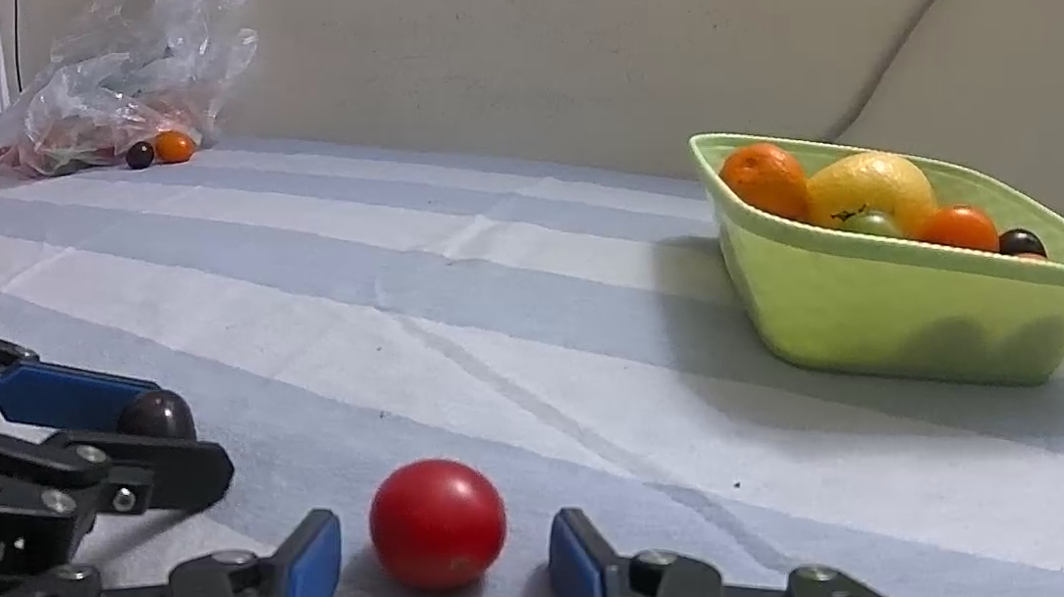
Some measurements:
To swap the red fruit at (438, 523) and the dark fruit at (158, 416), which way should someone at the camera slide the dark fruit at (158, 416), left or right?
Right

If this photo were rotated 90 degrees clockwise, would the red fruit at (438, 523) be above or below the orange fruit at (176, 146)?
Below

If the photo is revealed on screen with an upward wipe, which of the red fruit at (438, 523) or the dark fruit at (158, 416) shows up first?
The red fruit

With y growing downward, would a filter keeping objects whose y is smaller than the y of the orange fruit at (176, 146) keep the dark fruit at (158, 416)?
No

If the orange fruit at (176, 146) must end up exactly halfway across the photo, which way does it travel, left or right?
Right

